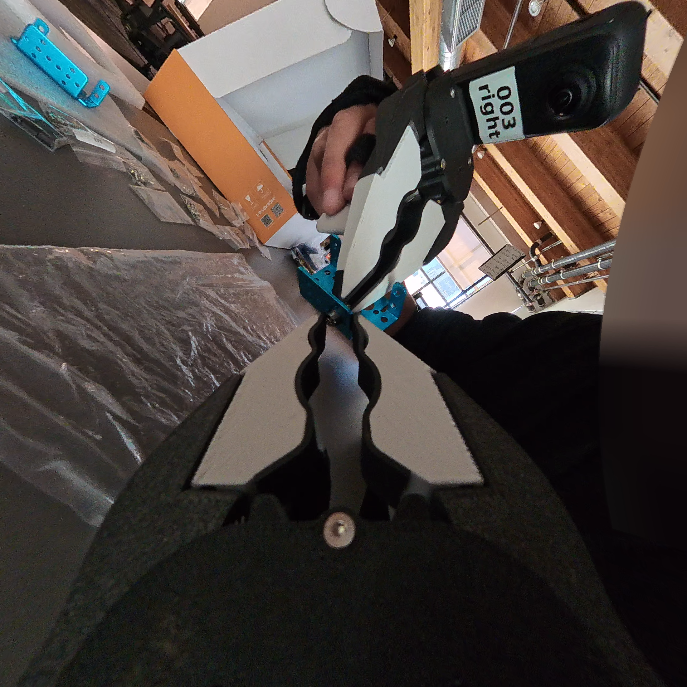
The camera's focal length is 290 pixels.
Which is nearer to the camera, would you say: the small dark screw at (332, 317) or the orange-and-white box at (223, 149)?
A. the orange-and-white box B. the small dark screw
B.
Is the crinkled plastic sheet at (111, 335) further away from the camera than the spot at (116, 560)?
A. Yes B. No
A.
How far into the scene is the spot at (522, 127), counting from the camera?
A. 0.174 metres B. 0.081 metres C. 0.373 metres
A.
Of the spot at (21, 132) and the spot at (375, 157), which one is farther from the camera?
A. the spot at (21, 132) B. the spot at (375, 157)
A.
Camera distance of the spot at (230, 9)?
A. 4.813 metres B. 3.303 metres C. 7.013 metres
A.
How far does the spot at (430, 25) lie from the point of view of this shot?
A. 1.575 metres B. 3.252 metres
B.
